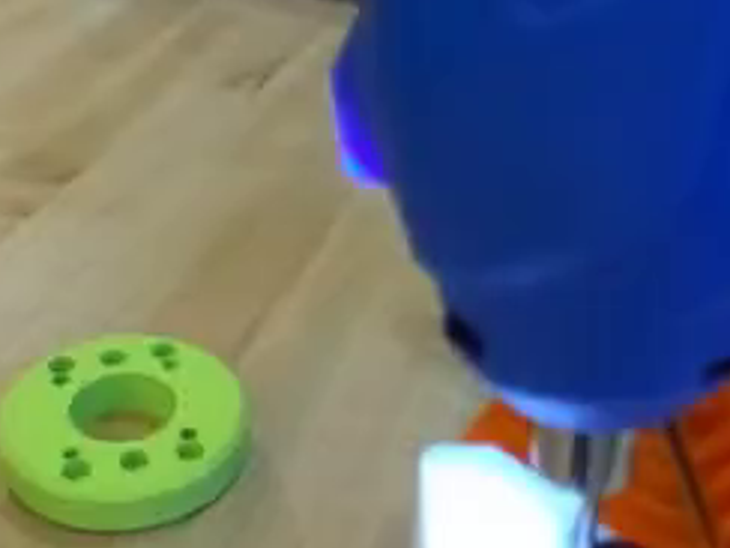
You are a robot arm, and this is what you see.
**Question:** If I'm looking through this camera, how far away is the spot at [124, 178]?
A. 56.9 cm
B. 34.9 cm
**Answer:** A

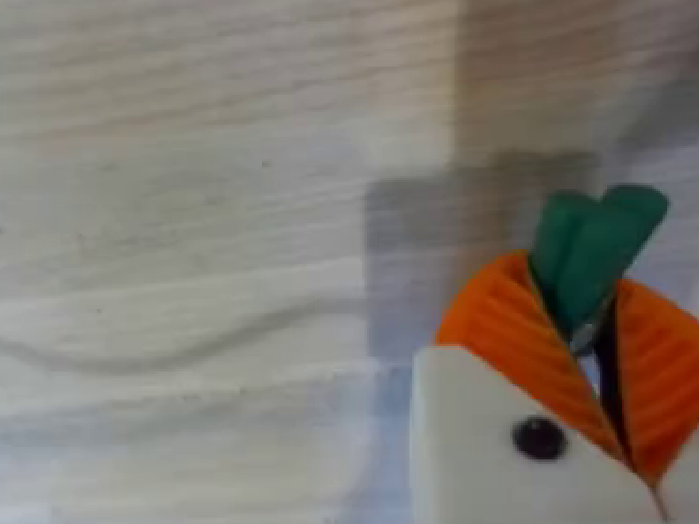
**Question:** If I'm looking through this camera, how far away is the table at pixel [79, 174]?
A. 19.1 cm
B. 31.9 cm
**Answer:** A

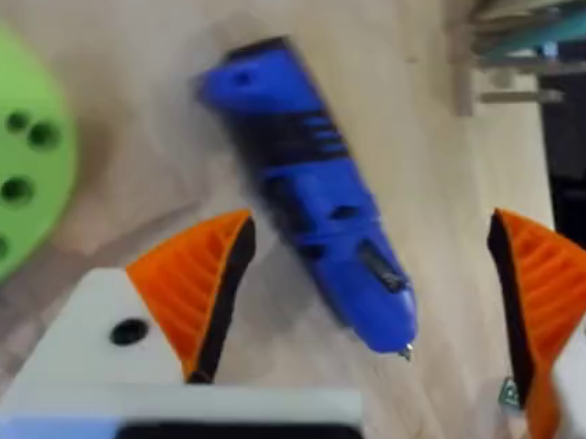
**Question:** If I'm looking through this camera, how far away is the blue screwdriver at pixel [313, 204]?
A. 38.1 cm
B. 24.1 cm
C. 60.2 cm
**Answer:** B

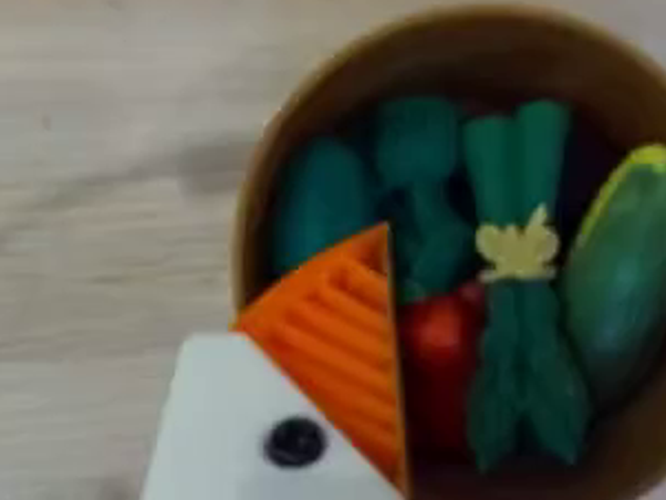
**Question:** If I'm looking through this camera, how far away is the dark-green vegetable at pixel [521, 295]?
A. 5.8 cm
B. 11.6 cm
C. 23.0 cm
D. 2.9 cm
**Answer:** C

